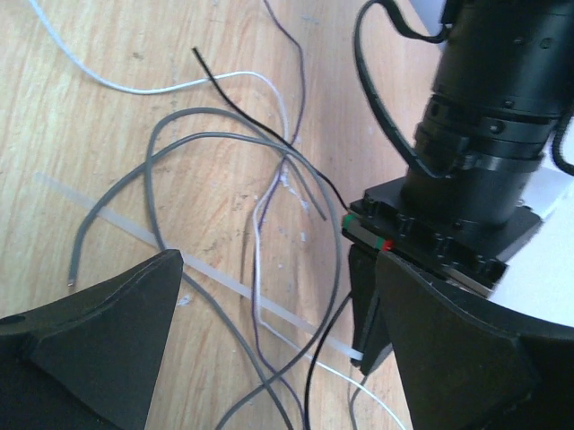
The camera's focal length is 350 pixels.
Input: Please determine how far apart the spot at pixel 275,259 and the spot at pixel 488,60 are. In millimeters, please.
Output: 159 mm.
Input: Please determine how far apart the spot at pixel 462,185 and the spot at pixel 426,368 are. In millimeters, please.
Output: 95 mm.
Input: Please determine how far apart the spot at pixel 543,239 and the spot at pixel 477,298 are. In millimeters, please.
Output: 632 mm.
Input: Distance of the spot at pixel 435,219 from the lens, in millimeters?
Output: 176 mm.
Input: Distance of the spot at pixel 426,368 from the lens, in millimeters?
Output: 100 mm.
